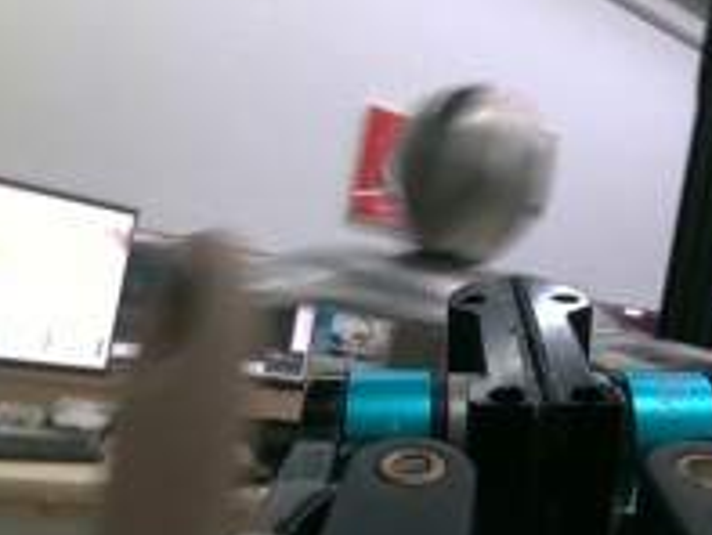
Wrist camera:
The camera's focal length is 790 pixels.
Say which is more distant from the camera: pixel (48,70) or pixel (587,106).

Pixel (587,106)

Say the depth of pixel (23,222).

About 1.60 m

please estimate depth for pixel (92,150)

About 2.71 m

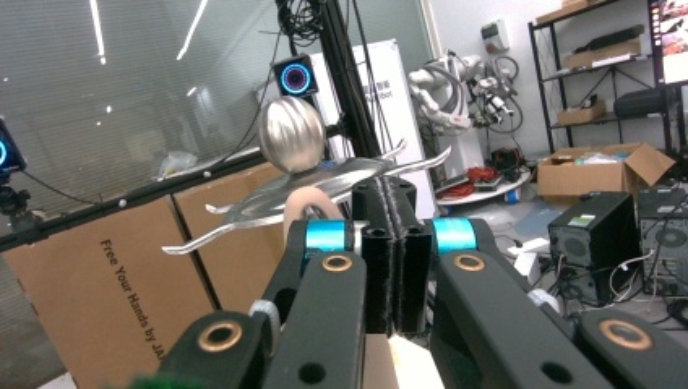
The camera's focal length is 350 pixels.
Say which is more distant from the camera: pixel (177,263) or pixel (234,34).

Pixel (234,34)

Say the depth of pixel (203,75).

About 2.47 m

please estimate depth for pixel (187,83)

About 2.42 m

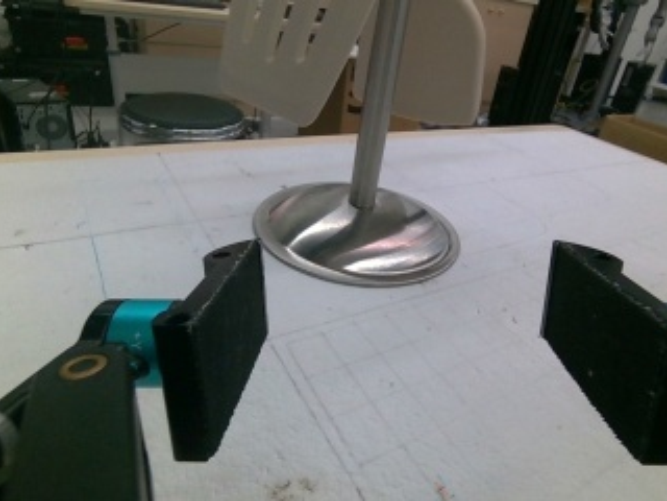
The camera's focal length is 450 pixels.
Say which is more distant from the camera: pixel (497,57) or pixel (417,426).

Pixel (497,57)

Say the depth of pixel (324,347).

About 0.23 m

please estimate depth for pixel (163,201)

About 0.34 m

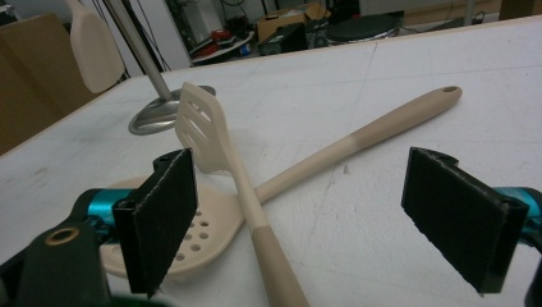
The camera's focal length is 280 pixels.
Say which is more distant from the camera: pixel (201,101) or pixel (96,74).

Pixel (96,74)

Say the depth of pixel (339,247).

About 0.18 m

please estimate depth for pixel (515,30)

About 0.34 m

